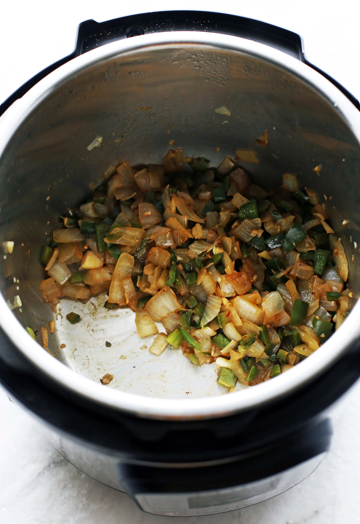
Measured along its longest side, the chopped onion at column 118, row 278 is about 4 cm.
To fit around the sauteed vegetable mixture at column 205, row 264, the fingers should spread 20 cm.
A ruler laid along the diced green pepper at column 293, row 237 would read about 2 cm.
